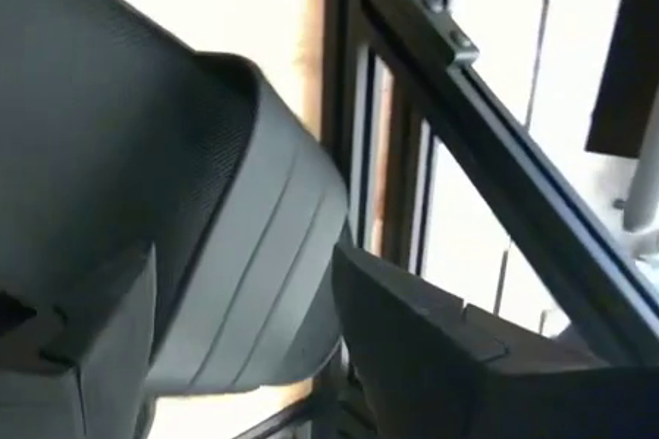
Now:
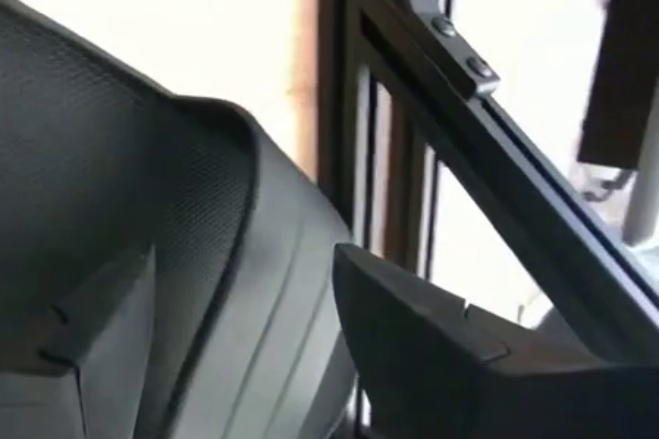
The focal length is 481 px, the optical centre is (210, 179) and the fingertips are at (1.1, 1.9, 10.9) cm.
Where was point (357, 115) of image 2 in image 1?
[356, 84]
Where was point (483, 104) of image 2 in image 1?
[463, 73]
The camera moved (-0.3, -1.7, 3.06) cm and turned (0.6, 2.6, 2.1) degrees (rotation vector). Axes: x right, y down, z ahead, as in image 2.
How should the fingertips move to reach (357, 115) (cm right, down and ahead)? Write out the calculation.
In image 1: (356, 84)
Lens distortion: small
With the camera's turn undone = (356, 84) rotated by (-0.6, -2.6, -2.1) degrees = (329, 86)
Shift in y = 86 - 115 = -29 px
Pixels from centre = 86 - 179 = -93 px
Depth = (focal length * move down - pixels from centre * move ahead) / shift = (481 * (-1.7) - (-93) * 3.06) / (-29) = (-817.7 - (-284.58)) / (-29) = -533.12 / (-29) = 18.4 cm
Right of the camera = (x - centre x) * depth / focal length = (357 - 210) * 18.4 / 481 = 5.6 cm
Down from the camera = (y - centre y) * depth / focal length = (115 - 179) * 18.4 / 481 = -2.4 cm
From the fingertips = (right, down, depth) - fingertips = (5.6, -2.4, 18.4) - (1.1, 1.9, 10.9) = (4.5, -4.3, 7.5) cm
Is that point where the fingertips would close? no
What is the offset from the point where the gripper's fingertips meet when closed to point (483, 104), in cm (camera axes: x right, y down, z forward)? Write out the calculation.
In image 1: (463, 73)
Lens distortion: small
With the camera's turn undone = (463, 73) rotated by (-0.6, -2.6, -2.1) degrees = (431, 72)
Shift in x = 431 - 483 = -52 px
Pixels from centre = 431 - 210 = 221 px
Depth = (focal length * move right - pixels from centre * move ahead) / shift = (481 * (-0.3) - 221 * 3.06) / (-52) = (-144.3 - 676.26) / (-52) = -820.56 / (-52) = 15.8 cm
Right of the camera = (x - centre x) * depth / focal length = (483 - 210) * 15.8 / 481 = 9.0 cm
Down from the camera = (y - centre y) * depth / focal length = (104 - 179) * 15.8 / 481 = -2.5 cm
From the fingertips = (right, down, depth) - fingertips = (9.0, -2.5, 15.8) - (1.1, 1.9, 10.9) = (7.9, -4.4, 4.9) cm
Is that point where the fingertips would close? no
